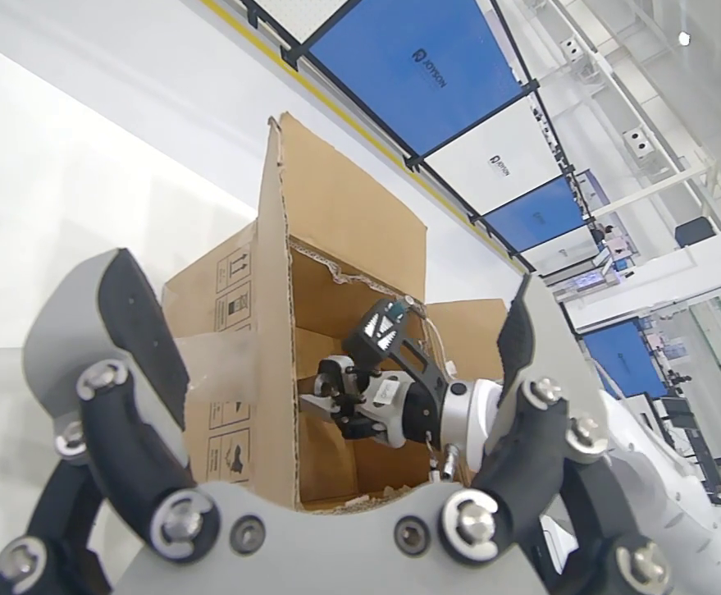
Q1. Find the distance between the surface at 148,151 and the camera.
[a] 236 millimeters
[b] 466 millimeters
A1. [b] 466 millimeters

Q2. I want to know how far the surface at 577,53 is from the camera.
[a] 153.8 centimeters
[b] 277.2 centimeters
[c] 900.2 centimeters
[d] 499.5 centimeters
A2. [d] 499.5 centimeters

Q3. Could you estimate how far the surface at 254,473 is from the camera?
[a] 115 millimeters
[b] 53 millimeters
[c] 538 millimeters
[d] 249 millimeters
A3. [d] 249 millimeters

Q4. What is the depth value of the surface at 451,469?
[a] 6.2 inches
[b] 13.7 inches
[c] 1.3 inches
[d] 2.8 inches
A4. [b] 13.7 inches

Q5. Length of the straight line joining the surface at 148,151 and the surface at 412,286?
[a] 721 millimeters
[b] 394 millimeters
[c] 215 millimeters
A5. [b] 394 millimeters

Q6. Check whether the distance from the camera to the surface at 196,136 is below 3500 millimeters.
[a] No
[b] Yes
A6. [b] Yes

